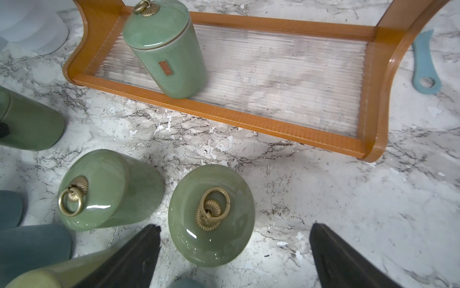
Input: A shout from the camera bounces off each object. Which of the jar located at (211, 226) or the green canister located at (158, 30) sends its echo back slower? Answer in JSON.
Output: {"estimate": "the green canister"}
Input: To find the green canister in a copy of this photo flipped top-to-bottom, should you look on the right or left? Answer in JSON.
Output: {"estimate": "left"}
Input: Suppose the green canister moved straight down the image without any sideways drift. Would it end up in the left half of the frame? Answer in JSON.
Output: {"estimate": "yes"}
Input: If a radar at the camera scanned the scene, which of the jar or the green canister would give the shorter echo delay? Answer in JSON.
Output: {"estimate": "the jar"}
